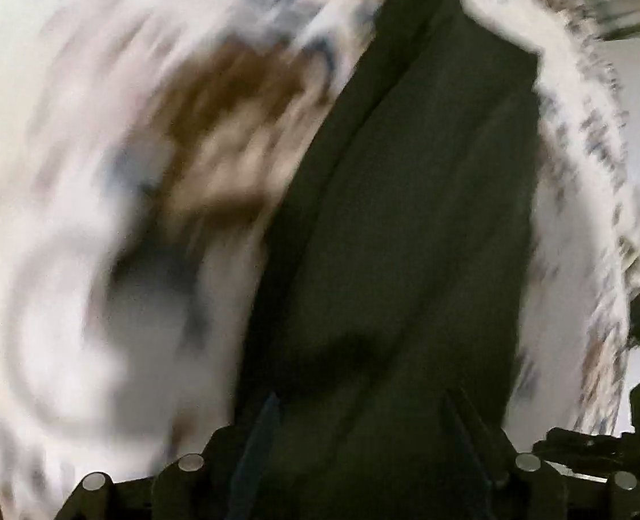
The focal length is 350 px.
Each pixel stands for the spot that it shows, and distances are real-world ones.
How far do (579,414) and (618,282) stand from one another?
0.34m

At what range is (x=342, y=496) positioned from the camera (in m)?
0.18

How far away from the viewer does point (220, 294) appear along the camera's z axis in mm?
170

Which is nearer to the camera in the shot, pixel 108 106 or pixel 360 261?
pixel 108 106

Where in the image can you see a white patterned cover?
(41, 154)

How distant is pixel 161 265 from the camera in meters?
0.16

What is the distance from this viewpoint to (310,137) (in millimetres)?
204

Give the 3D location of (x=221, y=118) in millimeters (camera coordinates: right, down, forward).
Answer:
(-55, -79, 177)

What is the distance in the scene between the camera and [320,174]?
0.20m

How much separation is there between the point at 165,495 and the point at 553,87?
65.2cm

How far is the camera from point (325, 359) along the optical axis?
0.20m

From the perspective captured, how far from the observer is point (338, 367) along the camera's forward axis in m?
0.20

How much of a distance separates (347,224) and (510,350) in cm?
20.6

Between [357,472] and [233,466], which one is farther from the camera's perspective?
[357,472]

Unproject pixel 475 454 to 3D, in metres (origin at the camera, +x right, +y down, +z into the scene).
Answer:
(0.038, 0.048, 0.070)

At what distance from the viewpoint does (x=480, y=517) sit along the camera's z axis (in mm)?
58

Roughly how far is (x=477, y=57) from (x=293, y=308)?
0.34 metres

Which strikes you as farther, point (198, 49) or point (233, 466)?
point (198, 49)
